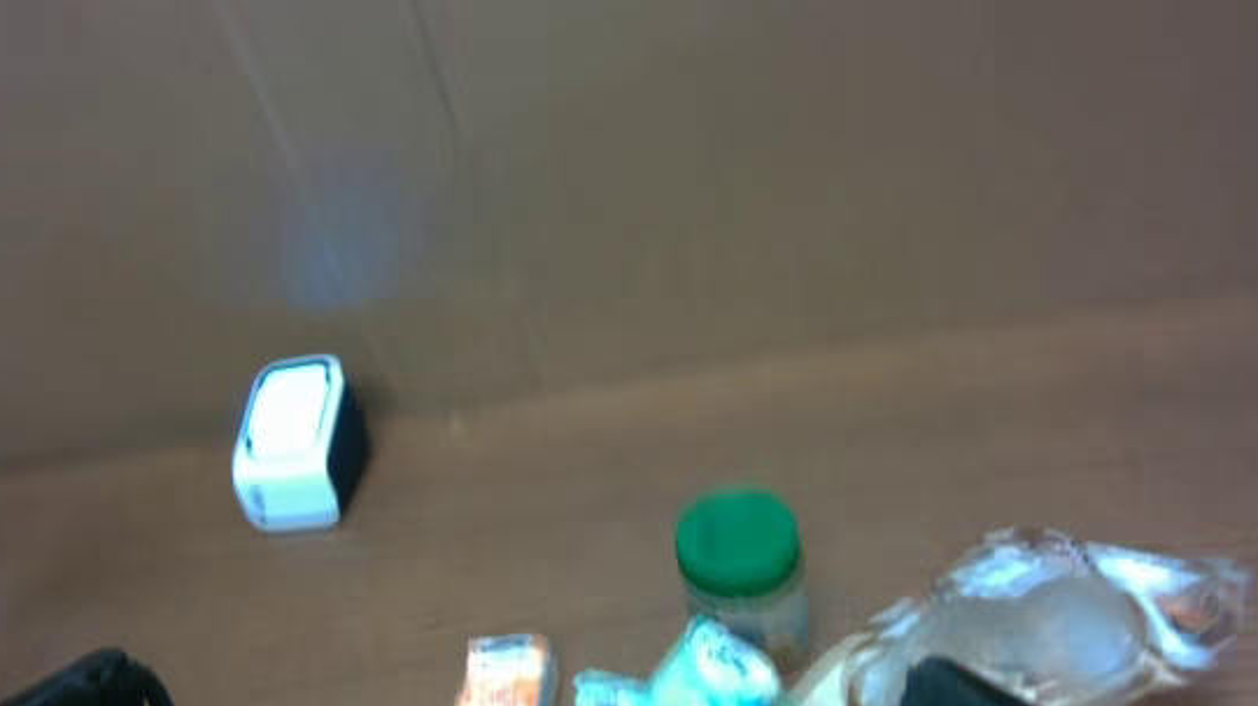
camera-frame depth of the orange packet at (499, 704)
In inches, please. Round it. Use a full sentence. In camera coordinates, the orange packet at (499, 704) has a depth of 17 in.
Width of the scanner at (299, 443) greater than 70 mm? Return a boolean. true
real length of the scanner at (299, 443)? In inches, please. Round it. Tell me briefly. The length of the scanner at (299, 443) is about 6 in.
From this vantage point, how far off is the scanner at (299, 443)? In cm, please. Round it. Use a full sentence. The estimated depth of the scanner at (299, 443) from the camera is 62 cm.
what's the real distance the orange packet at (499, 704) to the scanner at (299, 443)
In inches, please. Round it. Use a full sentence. The estimated distance from the scanner at (299, 443) to the orange packet at (499, 704) is 12 in.
